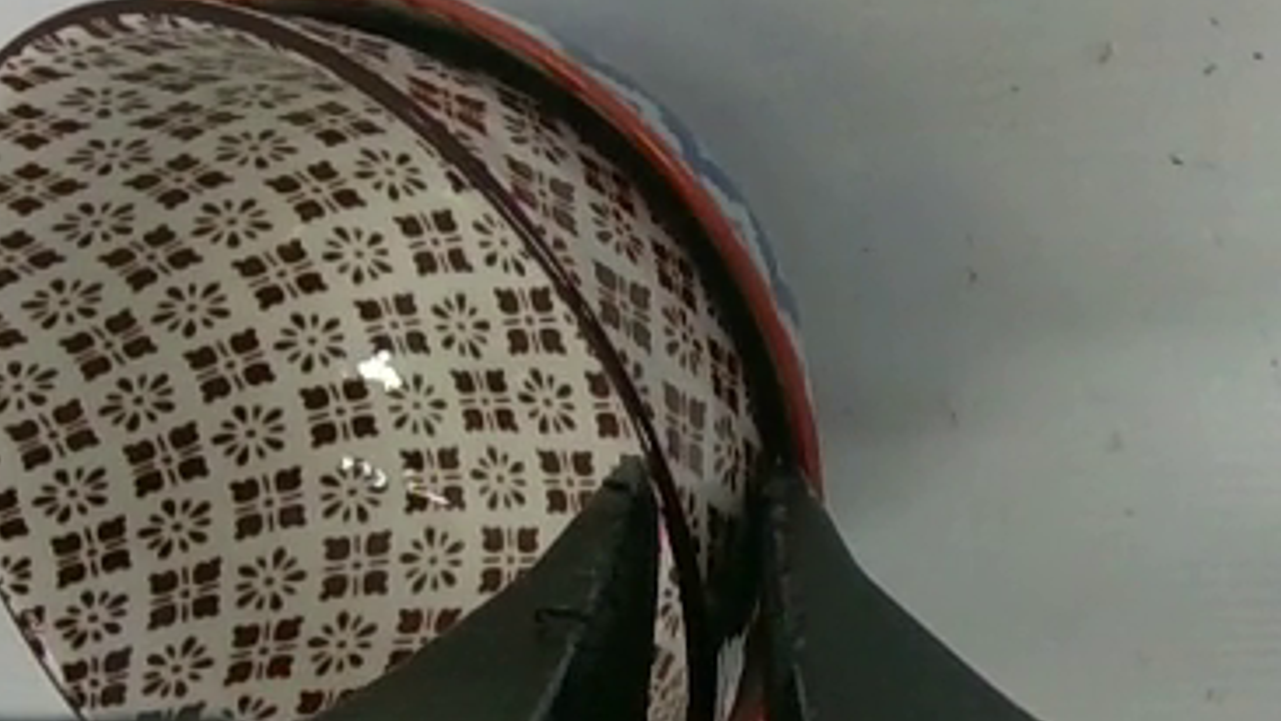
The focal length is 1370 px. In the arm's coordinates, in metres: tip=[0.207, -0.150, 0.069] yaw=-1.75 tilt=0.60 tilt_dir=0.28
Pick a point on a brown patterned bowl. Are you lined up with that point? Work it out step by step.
Brown patterned bowl: pixel (302, 320)
Going straight down, the gripper lands at: (833, 377)
Error right in the image ≈ -0.076 m
Error up in the image ≈ 0.009 m
Image right, in the arm's axes = (cos(yaw), sin(yaw)) = (cos(-1.75), sin(-1.75)) = (-0.178, -0.984)
Image up, in the arm's axes = (-sin(yaw), cos(yaw)) = (0.984, -0.178)
Move = error right * image right + error up * image up = -0.076 * (-0.178, -0.984) + 0.009 * (0.984, -0.178) = (0.022, 0.073) m
New position = tip + move = (0.207, -0.150) + (0.022, 0.073) = (0.229, -0.077) m
Length of the move = sqrt(0.022^2 + 0.073^2) = 0.076 m
Lined up (within 0.02 m)? 0.076 >= 0.02, so no
